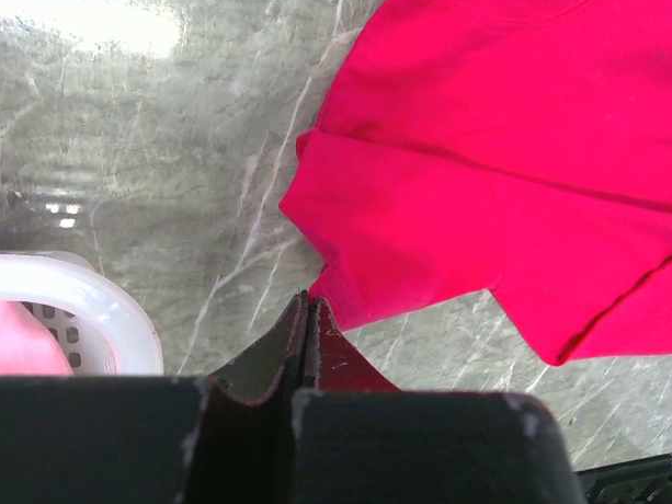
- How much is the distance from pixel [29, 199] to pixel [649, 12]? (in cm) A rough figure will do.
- 36 cm
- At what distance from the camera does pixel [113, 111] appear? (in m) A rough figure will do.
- 0.20 m
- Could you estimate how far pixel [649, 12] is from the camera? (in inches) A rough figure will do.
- 10 in
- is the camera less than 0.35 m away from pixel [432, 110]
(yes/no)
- yes
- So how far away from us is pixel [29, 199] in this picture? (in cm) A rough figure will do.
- 20 cm
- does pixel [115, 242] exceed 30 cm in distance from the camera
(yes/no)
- no
